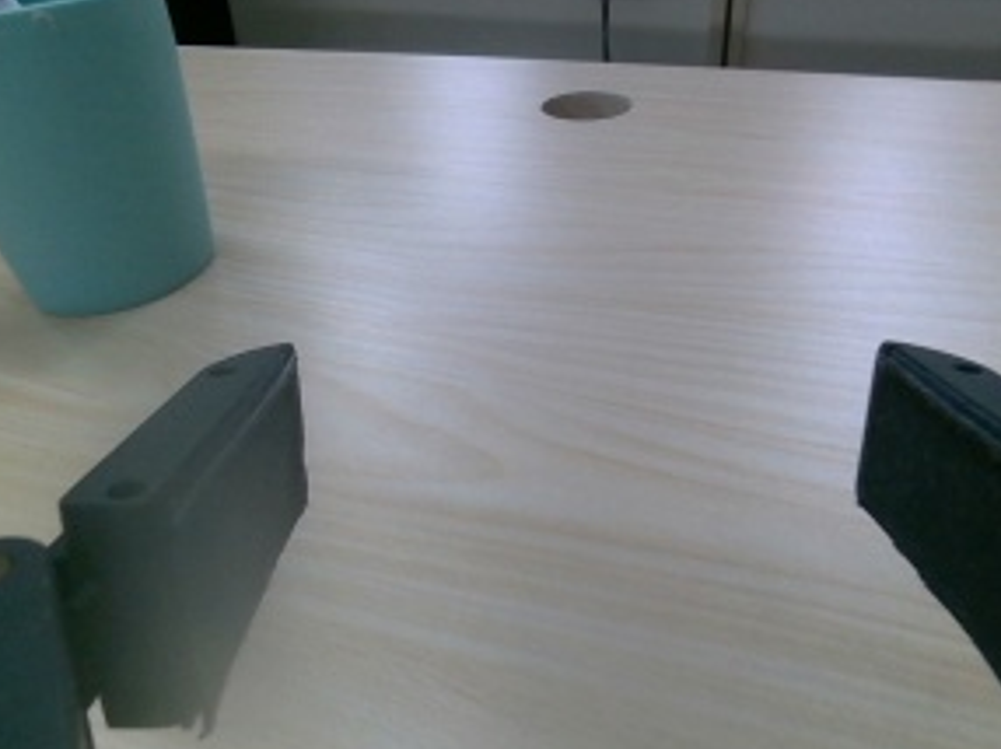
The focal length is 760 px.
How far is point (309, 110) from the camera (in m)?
0.43
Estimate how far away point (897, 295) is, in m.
0.24
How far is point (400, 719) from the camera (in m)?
0.14
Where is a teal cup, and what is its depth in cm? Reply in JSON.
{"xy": [36, 85], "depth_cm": 21.3}
